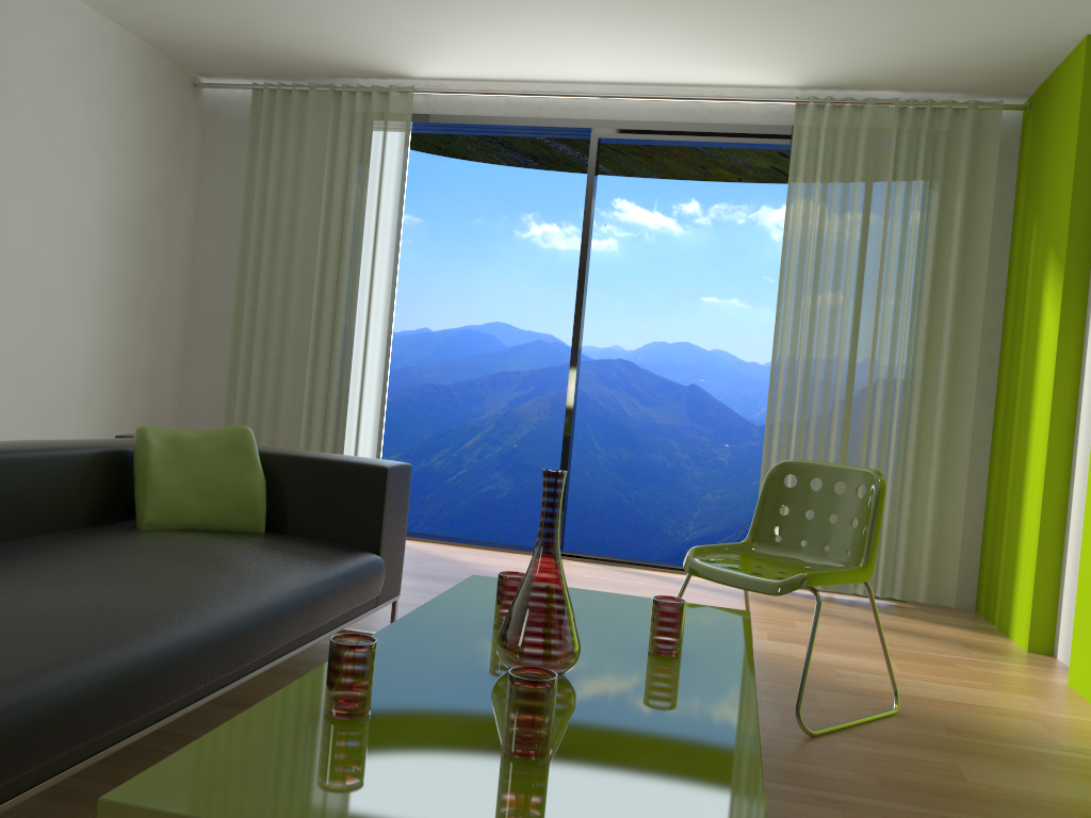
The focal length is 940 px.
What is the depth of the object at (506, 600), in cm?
223.0
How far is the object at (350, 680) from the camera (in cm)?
153.5
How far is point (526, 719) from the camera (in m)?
1.400
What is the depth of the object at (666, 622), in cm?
210.3
